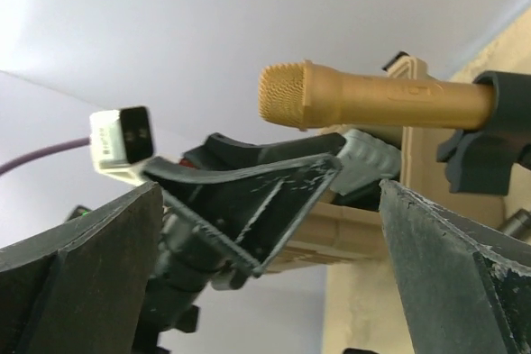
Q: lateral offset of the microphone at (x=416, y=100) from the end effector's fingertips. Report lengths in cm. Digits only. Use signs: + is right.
9.8

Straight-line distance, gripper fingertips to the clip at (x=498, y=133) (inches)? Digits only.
7.9

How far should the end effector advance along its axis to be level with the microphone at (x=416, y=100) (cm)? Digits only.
11.7

